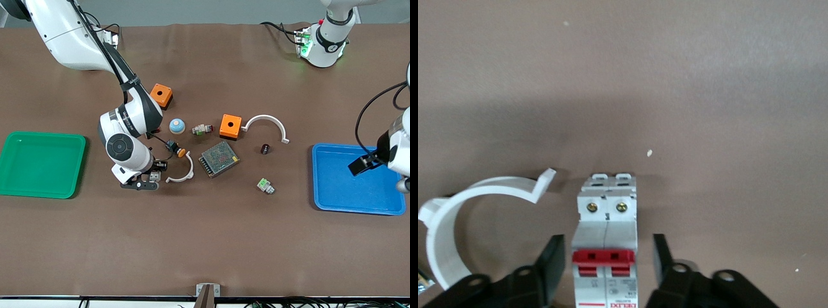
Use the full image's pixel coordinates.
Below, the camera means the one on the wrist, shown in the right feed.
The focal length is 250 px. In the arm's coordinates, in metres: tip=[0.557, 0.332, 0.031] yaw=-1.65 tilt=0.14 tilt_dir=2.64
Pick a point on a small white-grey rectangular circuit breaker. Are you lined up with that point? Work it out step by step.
Small white-grey rectangular circuit breaker: pixel (606, 243)
Where the gripper would land: (608, 245)
Offset right in the image ≈ 0.003 m
Offset up in the image ≈ 0.016 m
Image right, in the arm's axes = (cos(yaw), sin(yaw)) = (cos(-1.65), sin(-1.65)) = (-0.079, -0.997)
Image up, in the arm's axes = (-sin(yaw), cos(yaw)) = (0.997, -0.079)
Move = offset right × image right + offset up × image up = 0.003 × (-0.079, -0.997) + 0.016 × (0.997, -0.079) = (0.016, -0.004) m
New position = tip + move = (0.557, 0.332) + (0.016, -0.004) = (0.573, 0.328) m
Distance to move = √(0.016² + (-0.004)²) = 0.016 m
Lined up (within 0.02 m)? 0.016 < 0.02, so yes
